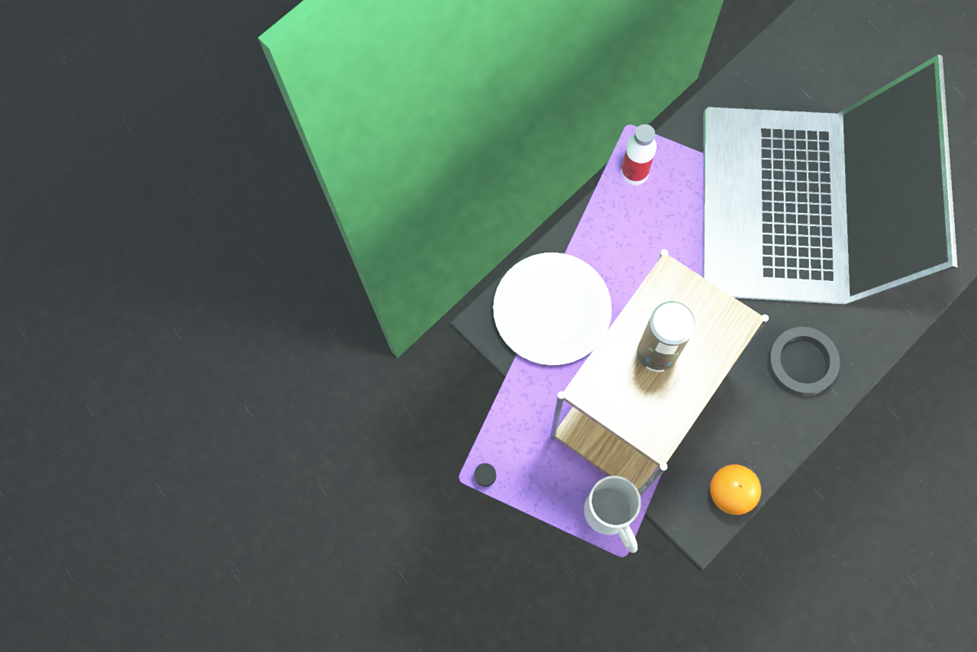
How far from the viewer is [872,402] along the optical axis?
238.9 cm

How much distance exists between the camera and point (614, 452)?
1.518 meters

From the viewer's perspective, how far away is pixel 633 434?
49.62 inches

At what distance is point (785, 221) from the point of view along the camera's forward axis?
1.627 meters

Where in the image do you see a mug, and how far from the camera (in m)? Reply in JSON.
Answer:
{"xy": [614, 508], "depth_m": 1.506}

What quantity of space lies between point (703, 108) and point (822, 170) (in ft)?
0.731

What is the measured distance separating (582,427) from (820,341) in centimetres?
39.2

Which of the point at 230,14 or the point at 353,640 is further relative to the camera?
the point at 230,14

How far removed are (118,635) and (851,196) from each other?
1.805 meters

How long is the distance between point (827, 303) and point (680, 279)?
1.286ft

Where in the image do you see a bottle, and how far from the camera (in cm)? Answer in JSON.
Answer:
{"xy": [639, 156], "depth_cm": 156.9}

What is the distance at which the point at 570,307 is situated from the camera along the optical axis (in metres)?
1.600

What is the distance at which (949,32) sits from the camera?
1736mm

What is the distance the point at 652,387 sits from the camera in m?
1.277

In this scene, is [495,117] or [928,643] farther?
[928,643]

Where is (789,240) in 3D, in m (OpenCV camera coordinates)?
(0.483, -0.138, 1.616)

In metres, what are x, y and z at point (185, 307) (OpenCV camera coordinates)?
(-0.751, -0.046, 2.497)

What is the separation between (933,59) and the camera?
1.508 meters

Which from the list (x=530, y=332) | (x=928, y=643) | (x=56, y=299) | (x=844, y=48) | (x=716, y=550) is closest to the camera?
(x=716, y=550)
